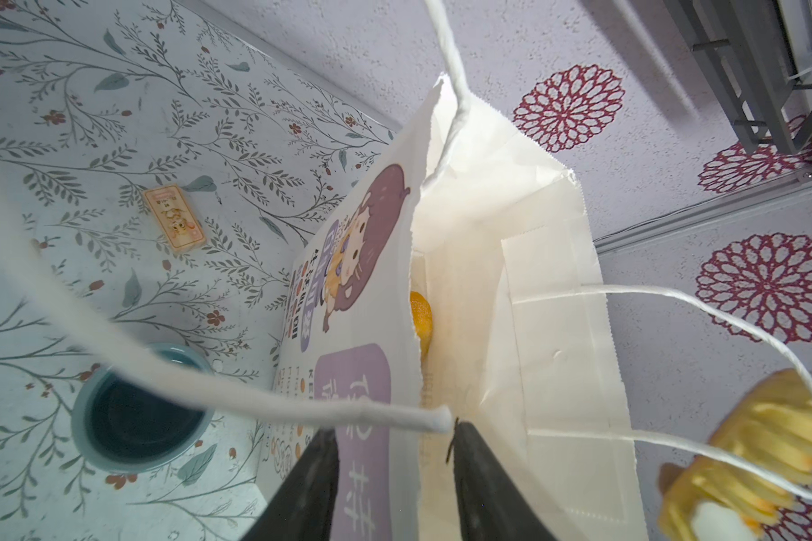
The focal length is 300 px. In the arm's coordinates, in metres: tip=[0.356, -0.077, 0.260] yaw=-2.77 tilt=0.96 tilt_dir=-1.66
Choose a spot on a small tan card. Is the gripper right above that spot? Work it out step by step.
Small tan card: pixel (165, 198)
Spot straight below the gripper: (397, 442)
Gap right in the picture ≈ -0.108 m
Gap up in the picture ≈ 0.176 m
Picture right, in the arm's axes = (cos(yaw), sin(yaw)) = (cos(-2.77), sin(-2.77)) = (-0.932, -0.363)
Picture up, in the arm's axes = (-sin(yaw), cos(yaw)) = (0.363, -0.932)
Move = gap right × picture right + gap up × picture up = -0.108 × (-0.932, -0.363) + 0.176 × (0.363, -0.932) = (0.165, -0.125) m
New position = tip + move = (0.356, -0.077) + (0.165, -0.125) = (0.521, -0.202) m
Distance to move = √(0.165² + (-0.125)²) = 0.207 m
Lined up (within 0.02 m)? 0.207 ≥ 0.02, so no
